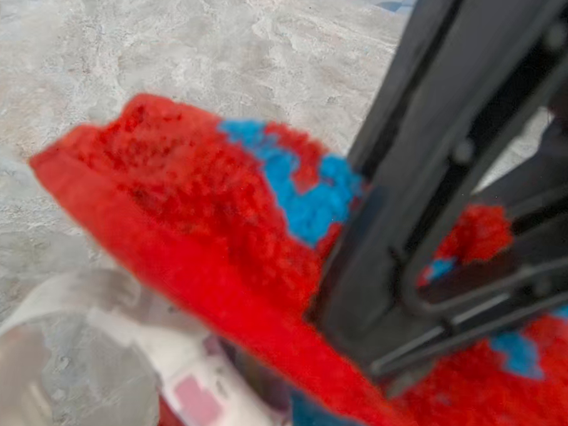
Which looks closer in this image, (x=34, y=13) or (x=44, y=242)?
(x=44, y=242)

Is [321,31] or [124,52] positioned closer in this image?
[124,52]

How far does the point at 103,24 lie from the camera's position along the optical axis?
41.5 centimetres

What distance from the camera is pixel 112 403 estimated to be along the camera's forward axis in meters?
0.23

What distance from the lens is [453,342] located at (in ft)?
0.21

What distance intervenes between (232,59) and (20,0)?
0.22 meters

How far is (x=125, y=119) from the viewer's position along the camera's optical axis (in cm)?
7.4

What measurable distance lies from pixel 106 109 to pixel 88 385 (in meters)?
0.21

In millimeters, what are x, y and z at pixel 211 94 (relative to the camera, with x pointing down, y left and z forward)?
(-102, 68, 385)

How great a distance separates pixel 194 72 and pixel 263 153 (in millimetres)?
367

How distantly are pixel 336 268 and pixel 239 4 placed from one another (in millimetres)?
476

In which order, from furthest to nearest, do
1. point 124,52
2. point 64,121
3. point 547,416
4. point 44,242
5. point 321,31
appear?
point 321,31 > point 124,52 > point 64,121 > point 44,242 > point 547,416

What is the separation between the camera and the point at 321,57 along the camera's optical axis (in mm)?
445

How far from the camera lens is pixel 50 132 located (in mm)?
329

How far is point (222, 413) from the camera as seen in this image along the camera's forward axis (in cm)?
6.8

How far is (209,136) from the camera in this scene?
65 mm

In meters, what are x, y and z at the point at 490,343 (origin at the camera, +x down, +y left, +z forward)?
(0.019, -0.031, 0.065)

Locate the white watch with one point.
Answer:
[200, 398]
